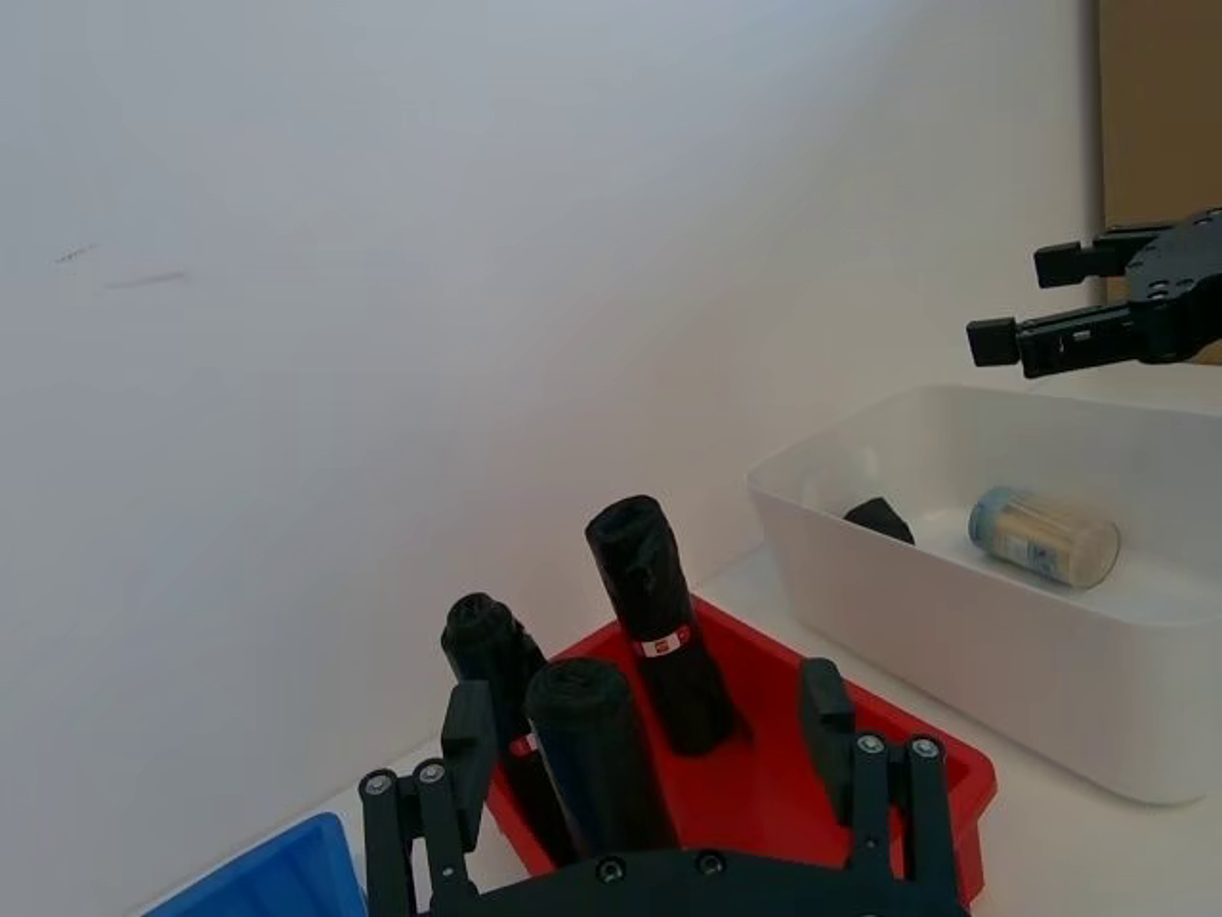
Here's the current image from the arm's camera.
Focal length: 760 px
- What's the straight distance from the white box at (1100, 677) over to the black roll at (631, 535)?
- The white box at (1100, 677) and the black roll at (631, 535) sit about 21.9 cm from each other.
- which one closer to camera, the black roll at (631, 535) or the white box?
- The nearer to the camera, of the black roll at (631, 535) and the white box, is the white box.
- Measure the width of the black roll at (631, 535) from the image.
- The black roll at (631, 535) measures 3.7 cm across.
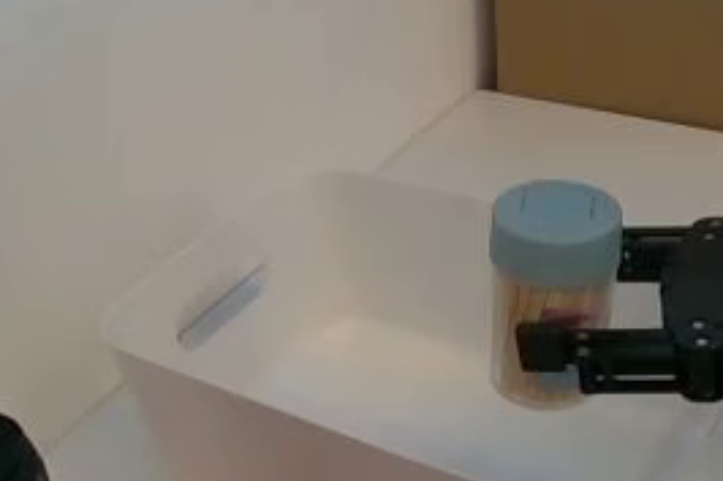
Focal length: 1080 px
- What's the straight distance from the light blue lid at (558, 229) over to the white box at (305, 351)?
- The light blue lid at (558, 229) and the white box at (305, 351) sit about 31.4 cm from each other.
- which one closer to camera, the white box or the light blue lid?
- The nearer to the camera, of the white box and the light blue lid, is the light blue lid.
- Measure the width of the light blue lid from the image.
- The light blue lid measures 4.7 cm across.
